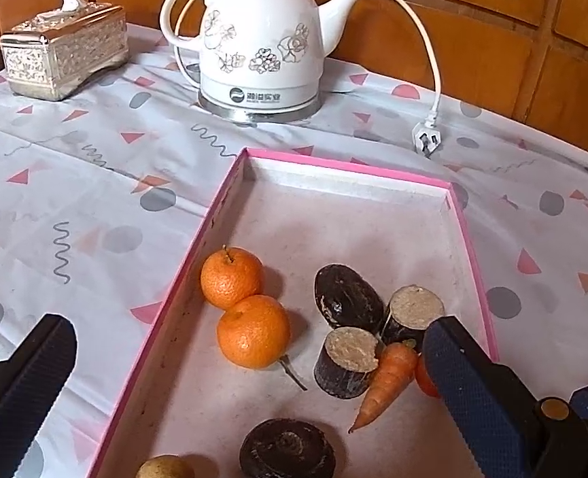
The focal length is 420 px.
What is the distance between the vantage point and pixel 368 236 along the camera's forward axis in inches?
12.68

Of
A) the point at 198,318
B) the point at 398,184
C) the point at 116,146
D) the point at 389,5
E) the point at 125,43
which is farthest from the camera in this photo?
the point at 125,43

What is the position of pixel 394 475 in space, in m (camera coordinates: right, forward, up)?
(0.054, 0.186, -0.122)

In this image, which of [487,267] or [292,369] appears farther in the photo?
[487,267]

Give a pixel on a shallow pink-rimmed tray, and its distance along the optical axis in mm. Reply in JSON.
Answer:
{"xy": [160, 332], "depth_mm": 211}

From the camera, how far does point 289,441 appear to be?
0.17m

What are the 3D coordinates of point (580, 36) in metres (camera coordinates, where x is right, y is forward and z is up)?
(0.386, 0.405, 0.246)

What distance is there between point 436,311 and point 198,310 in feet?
0.47

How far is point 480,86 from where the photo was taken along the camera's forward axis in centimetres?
50.5

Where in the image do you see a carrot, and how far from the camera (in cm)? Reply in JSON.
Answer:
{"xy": [381, 383], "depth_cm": 21.3}

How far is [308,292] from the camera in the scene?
0.901ft

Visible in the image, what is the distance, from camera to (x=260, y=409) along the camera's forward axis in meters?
0.21

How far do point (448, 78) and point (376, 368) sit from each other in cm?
45.0

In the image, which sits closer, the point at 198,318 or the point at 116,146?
the point at 198,318

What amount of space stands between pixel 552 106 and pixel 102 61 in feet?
2.12

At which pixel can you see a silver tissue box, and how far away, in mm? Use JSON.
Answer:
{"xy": [62, 50], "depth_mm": 434}

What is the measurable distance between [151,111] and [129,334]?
302 mm

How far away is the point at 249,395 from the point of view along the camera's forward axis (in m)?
0.21

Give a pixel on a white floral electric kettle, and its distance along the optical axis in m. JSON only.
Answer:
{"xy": [259, 39], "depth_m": 0.396}

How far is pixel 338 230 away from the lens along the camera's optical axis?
32.4 centimetres

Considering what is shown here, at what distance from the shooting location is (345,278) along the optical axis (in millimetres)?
242
